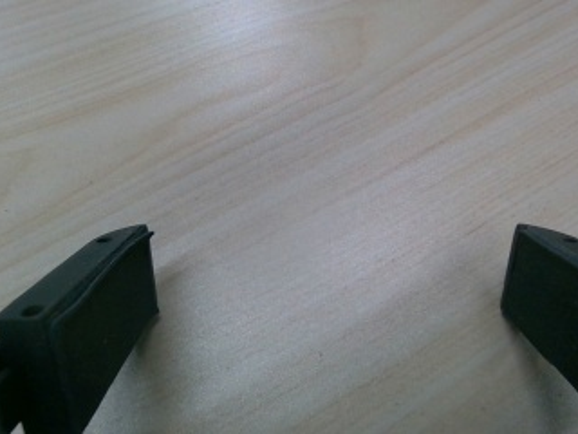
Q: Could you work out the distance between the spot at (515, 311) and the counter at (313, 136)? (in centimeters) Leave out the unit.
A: 7.6
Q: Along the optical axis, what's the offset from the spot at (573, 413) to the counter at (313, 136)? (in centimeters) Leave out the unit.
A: 4.1
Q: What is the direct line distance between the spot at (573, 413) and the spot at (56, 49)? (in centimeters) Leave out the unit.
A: 19.5
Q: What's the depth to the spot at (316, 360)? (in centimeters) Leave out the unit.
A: 9.6
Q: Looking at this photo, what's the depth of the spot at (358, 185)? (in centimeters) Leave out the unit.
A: 12.0
